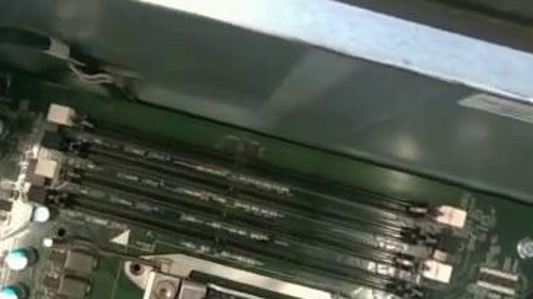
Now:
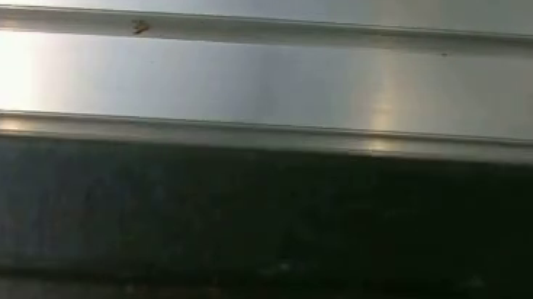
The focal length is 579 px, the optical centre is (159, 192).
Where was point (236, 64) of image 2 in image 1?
hidden
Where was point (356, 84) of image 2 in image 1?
hidden
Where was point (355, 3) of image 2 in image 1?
out of view
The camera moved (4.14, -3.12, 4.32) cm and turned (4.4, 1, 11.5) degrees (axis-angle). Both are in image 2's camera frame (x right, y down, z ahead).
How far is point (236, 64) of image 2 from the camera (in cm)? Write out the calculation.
Match in image 1: hidden, so can't triangulate
Depth ≈ 21.5 cm
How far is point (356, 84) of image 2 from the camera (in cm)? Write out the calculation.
Match in image 1: hidden, so can't triangulate
Depth ≈ 21.4 cm
